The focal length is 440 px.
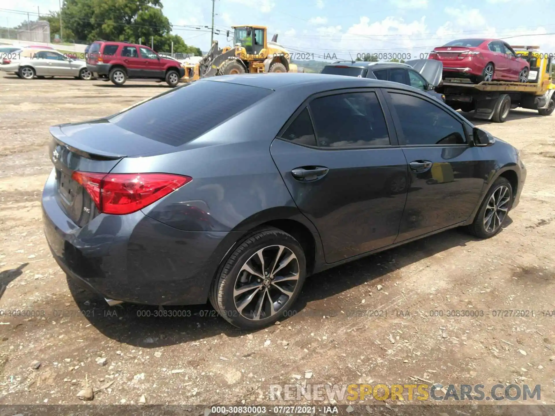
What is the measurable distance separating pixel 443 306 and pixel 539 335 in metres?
0.67

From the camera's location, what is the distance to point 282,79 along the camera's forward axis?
344 cm

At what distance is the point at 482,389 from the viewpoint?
2.68 meters

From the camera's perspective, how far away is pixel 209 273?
2.71m

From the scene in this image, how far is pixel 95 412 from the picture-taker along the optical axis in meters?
2.34

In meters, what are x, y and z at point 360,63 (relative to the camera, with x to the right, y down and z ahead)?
(1.77, -3.10, 9.54)

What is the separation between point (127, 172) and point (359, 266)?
2400mm

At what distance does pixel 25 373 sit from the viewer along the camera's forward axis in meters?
2.57

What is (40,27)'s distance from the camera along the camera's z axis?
62500 mm

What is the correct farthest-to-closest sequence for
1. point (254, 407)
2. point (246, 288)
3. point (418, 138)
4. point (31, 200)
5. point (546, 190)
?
point (546, 190)
point (31, 200)
point (418, 138)
point (246, 288)
point (254, 407)

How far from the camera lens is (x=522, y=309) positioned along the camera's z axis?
3562 mm

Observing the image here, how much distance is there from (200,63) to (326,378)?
21.2 meters

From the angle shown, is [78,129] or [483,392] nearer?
[483,392]

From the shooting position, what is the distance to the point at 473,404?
2.57 meters

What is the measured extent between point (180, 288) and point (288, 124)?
1.29 metres

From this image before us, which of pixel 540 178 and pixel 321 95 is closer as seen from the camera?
pixel 321 95

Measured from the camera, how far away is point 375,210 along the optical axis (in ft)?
11.4

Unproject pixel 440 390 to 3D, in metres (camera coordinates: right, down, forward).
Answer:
(0.98, 1.09, 2.66)

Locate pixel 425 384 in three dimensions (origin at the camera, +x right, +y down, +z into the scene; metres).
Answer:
(0.90, 1.07, 2.70)

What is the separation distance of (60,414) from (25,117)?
1040 cm

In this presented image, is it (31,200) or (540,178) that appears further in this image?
(540,178)

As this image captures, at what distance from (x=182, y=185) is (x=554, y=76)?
104 ft

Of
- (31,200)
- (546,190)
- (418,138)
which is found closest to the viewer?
(418,138)
